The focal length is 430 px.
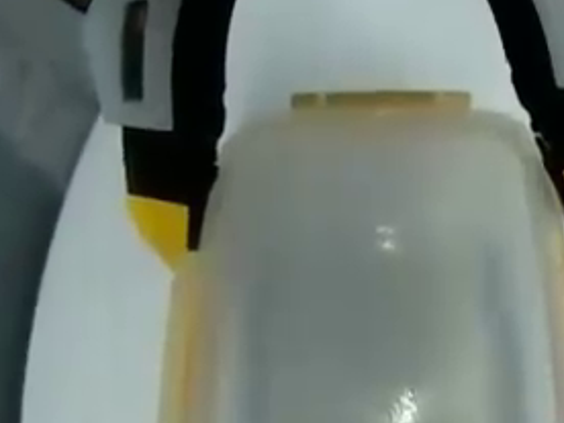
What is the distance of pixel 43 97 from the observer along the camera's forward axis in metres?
0.285

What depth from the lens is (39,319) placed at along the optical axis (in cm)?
22.3

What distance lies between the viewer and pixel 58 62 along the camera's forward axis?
0.297m

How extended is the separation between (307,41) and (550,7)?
0.239 meters

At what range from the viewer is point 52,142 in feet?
0.947

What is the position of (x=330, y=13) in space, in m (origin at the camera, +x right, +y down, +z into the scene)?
(0.028, -0.152, 0.306)

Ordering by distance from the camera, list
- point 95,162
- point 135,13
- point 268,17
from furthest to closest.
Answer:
point 268,17
point 95,162
point 135,13

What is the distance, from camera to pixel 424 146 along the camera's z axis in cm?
16.4

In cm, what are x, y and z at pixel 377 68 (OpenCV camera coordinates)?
(5.5, -9.2, 26.0)

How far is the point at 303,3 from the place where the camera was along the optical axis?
322mm

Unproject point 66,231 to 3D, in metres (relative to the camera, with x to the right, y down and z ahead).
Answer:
(-0.137, 0.007, 0.250)

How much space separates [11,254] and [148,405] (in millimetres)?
150

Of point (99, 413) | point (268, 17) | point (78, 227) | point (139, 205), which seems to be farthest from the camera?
point (268, 17)

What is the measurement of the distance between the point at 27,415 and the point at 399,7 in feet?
1.191

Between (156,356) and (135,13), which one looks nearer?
(135,13)

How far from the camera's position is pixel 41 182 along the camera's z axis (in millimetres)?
276

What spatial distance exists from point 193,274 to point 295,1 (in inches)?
10.60

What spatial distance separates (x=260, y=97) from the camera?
26.6cm

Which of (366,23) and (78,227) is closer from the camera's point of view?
(78,227)

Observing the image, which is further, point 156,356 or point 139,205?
point 156,356

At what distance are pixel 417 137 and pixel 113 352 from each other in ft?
0.570

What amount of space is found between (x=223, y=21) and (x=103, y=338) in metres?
0.170

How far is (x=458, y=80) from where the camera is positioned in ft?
0.796
